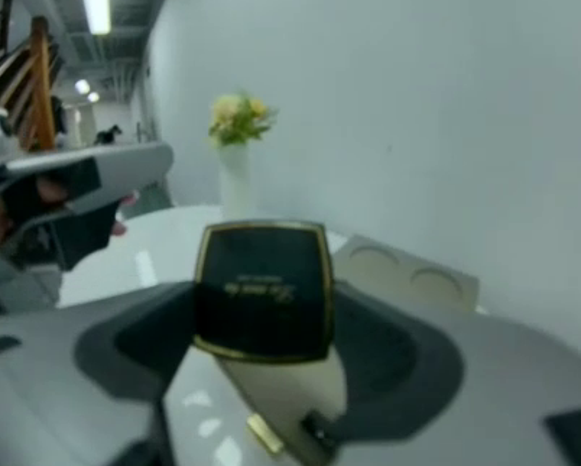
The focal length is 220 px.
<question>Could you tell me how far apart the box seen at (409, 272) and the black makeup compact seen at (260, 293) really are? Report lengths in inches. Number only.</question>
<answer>13.3</answer>
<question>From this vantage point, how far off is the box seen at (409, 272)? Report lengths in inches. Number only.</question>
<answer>14.1</answer>
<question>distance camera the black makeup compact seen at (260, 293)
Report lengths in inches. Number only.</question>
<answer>3.8</answer>
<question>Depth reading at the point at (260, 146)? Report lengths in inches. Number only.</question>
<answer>27.4</answer>
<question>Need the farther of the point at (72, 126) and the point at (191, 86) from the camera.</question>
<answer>point at (72, 126)</answer>
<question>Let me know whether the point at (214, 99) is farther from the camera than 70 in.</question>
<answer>No</answer>
